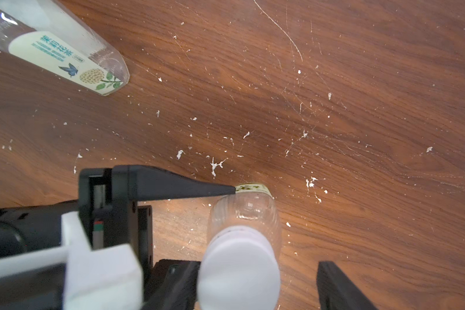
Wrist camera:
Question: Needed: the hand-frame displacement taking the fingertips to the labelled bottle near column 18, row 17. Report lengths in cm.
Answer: 21.0 centimetres to the left, 11.6 centimetres up, 14.8 centimetres forward

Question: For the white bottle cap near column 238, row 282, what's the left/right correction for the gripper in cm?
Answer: 0.5 centimetres to the left

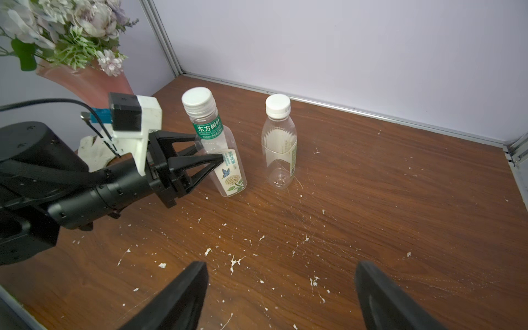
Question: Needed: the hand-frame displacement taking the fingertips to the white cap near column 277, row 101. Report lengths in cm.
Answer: 0.5 centimetres to the right, 4.1 centimetres up, 25.3 centimetres forward

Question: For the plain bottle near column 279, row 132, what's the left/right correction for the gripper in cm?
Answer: 0.9 centimetres to the right

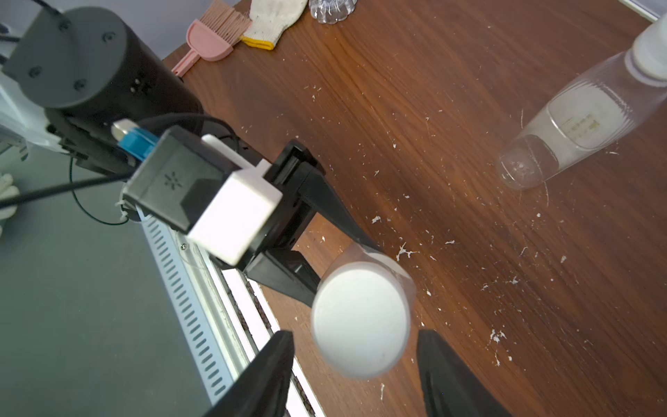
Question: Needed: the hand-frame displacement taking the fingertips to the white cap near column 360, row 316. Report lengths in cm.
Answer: 0.5 centimetres to the right, 1.6 centimetres up, 0.2 centimetres back

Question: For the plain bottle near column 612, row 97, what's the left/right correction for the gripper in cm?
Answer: 20.4 centimetres to the right

